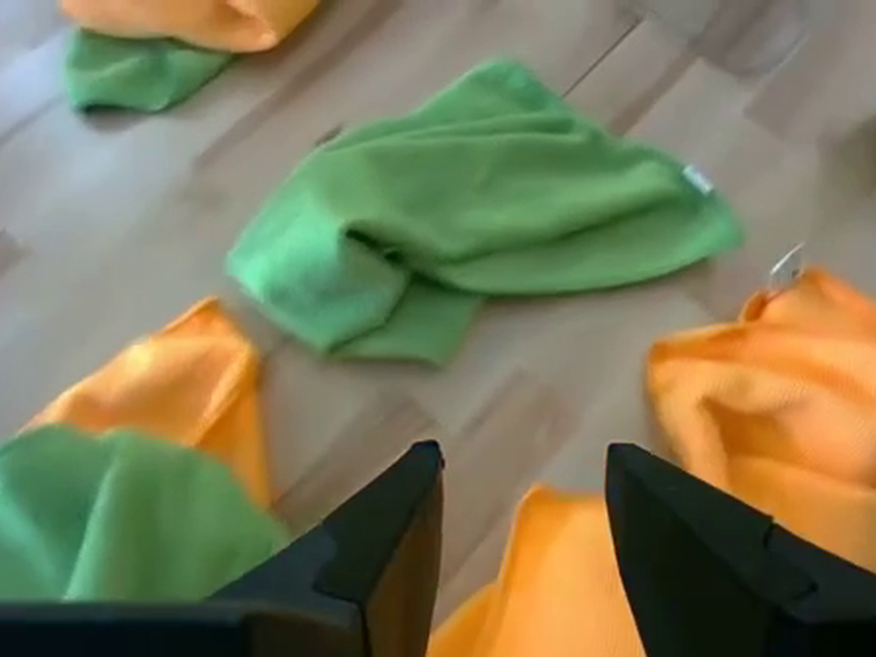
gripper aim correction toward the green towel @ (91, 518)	Left: 6.1 inches; down: 3.3 inches
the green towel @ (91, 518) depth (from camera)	9.5 inches
